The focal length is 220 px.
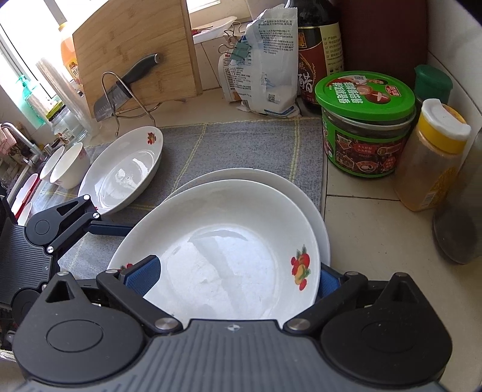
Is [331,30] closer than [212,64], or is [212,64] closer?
[331,30]

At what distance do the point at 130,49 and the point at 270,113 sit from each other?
0.922 ft

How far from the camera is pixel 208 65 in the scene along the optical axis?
373mm

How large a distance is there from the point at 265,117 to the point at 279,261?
0.24m

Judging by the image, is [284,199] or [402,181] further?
[402,181]

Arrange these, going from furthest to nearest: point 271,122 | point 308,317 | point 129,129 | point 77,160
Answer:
point 129,129, point 77,160, point 271,122, point 308,317

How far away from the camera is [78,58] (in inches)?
14.11

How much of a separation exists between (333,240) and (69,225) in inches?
10.18

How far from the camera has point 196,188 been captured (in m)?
0.17

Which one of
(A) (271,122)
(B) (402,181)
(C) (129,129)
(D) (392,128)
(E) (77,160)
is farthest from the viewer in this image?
(C) (129,129)

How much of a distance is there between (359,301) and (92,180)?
0.41 m

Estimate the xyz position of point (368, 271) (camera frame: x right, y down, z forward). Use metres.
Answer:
(0.113, 0.055, 0.157)

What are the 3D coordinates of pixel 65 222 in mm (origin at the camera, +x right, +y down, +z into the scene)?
(-171, 17, 181)

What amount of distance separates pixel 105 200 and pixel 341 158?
1.109ft

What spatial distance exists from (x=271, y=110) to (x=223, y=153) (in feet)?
0.29

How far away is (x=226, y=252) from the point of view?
0.17 metres

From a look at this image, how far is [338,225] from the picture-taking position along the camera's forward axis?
18.9 centimetres

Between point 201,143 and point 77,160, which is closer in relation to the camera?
point 201,143

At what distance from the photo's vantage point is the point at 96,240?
0.29 meters

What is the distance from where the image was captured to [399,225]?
0.544 ft

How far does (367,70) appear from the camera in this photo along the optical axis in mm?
196

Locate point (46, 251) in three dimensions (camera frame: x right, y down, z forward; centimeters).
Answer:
(-17.5, 4.2, 15.3)

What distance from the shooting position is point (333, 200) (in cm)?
20.4
